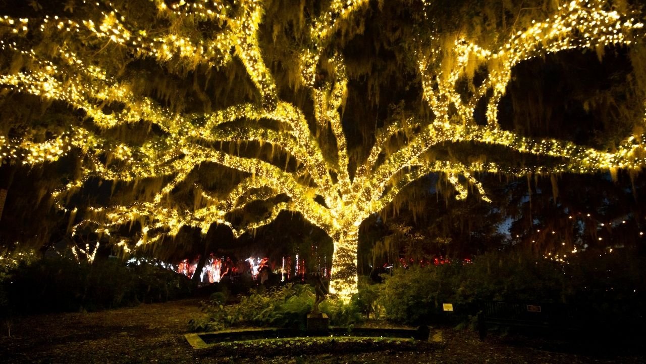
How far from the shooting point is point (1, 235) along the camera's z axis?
51.7 ft

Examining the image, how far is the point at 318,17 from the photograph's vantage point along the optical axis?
7910mm

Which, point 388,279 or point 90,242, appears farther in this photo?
point 90,242

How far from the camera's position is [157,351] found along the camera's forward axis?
5.43 metres

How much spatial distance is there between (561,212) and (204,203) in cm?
1427

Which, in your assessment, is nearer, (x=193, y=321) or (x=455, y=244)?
(x=193, y=321)

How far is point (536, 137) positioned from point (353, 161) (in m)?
5.55

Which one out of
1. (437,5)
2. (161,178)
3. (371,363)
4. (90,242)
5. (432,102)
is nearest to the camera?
(371,363)

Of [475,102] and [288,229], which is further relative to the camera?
[288,229]

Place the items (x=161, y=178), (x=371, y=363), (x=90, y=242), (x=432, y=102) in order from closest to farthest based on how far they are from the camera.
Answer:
(x=371, y=363) < (x=432, y=102) < (x=161, y=178) < (x=90, y=242)

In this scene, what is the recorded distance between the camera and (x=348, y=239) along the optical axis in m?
9.66

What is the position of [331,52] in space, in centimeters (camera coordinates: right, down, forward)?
(20, -309, 905)

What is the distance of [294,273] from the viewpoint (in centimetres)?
3284

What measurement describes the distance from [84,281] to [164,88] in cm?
702

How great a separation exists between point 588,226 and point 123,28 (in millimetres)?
16166

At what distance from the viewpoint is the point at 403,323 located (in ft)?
25.1

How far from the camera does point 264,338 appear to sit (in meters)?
6.27

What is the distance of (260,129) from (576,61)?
28.4ft

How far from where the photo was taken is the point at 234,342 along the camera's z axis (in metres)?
5.68

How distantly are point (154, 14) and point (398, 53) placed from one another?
17.3ft

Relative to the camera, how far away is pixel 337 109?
10859 millimetres

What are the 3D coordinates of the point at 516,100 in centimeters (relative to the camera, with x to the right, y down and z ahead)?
(528, -221, 1036)

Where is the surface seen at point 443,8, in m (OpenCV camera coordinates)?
(2.07, -2.98, 6.54)
